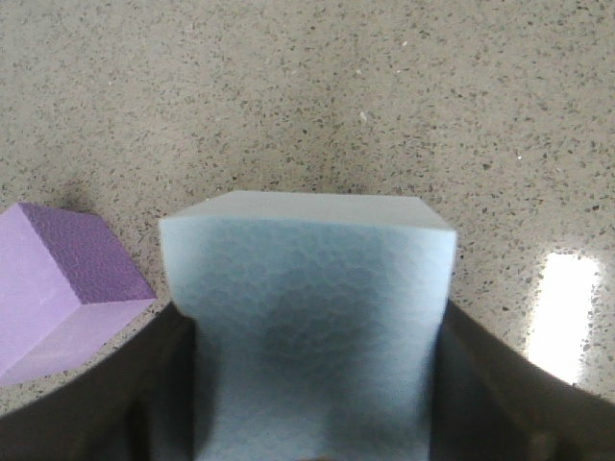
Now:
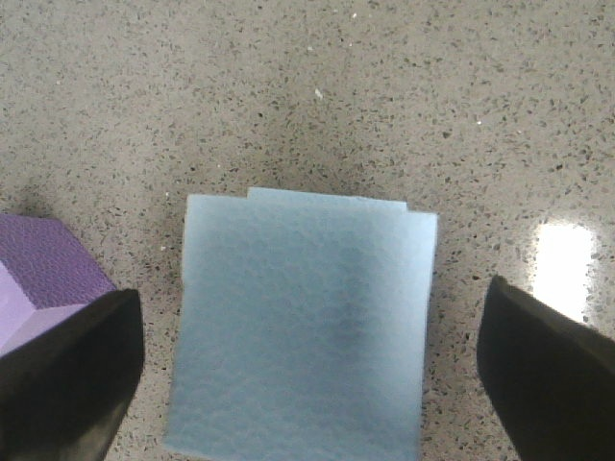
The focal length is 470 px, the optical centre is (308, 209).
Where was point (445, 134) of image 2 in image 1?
[485, 166]
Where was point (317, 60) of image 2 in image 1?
[365, 84]
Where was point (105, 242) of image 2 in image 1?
[143, 242]
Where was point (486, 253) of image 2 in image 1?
[517, 285]
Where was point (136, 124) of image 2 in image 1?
[183, 130]
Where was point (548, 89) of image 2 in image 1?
[590, 131]
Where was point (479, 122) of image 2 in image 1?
[519, 157]
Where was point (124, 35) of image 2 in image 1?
[178, 43]
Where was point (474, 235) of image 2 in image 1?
[506, 267]
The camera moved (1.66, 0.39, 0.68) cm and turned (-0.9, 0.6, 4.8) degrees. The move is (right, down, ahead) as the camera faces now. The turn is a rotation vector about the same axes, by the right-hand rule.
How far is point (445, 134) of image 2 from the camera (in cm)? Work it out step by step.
Match in image 1: (485, 166)
Lens distortion: small
With the camera's turn undone = (485, 166) rotated by (0.9, -0.6, -4.8) degrees = (475, 144)
Disparity in x = 475 - 445 = 30 px
Pixels from centre = 475 - 308 = 167 px
Depth = (focal length * move right - pixels from centre * move ahead) / disparity = (470 * 1.66 - 167 * 0.68) / 30 = (780.2 - 113.56) / 30 = 666.64 / 30 = 22.2 cm
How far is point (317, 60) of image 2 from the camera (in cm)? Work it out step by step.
Match in image 1: (365, 84)
Lens distortion: small
With the camera's turn undone = (365, 84) rotated by (0.9, -0.6, -4.8) degrees = (349, 72)
Disparity in x = 349 - 317 = 32 px
Pixels from centre = 349 - 308 = 41 px
Depth = (focal length * move right - pixels from centre * move ahead) / disparity = (470 * 1.66 - 41 * 0.68) / 32 = (780.2 - 27.88) / 32 = 752.32 / 32 = 23.5 cm
